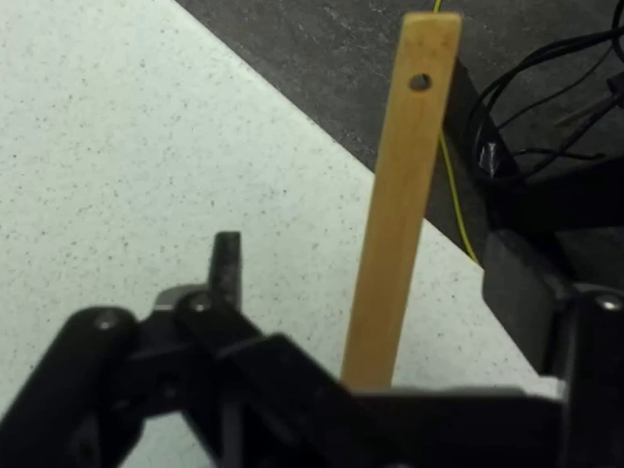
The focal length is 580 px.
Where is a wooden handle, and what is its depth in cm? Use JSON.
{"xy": [431, 29], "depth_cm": 11.9}
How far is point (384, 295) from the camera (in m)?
0.142
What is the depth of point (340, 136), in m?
1.089
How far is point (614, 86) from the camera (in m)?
0.374
